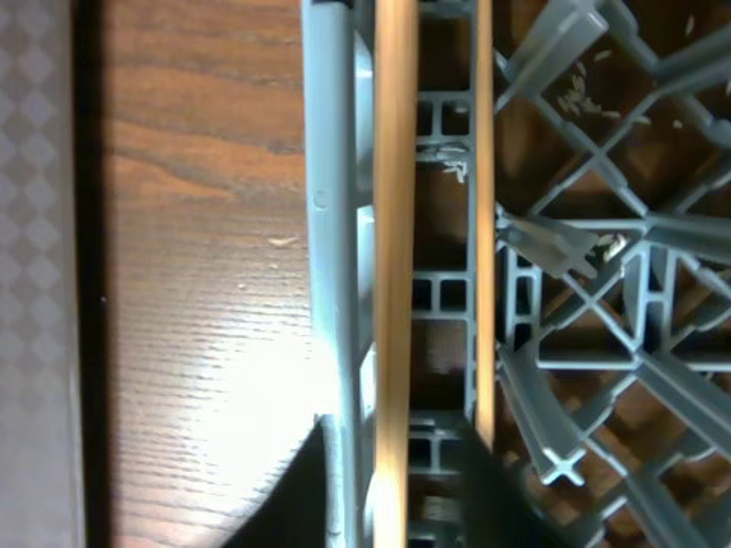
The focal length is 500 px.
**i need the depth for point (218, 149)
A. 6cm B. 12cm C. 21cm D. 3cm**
C

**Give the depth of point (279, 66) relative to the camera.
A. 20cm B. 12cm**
A

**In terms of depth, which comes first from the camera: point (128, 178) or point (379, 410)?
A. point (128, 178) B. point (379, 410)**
B

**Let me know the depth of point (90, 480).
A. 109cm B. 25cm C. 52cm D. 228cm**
B

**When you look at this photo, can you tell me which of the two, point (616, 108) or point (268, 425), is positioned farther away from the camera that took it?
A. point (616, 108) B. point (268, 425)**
B

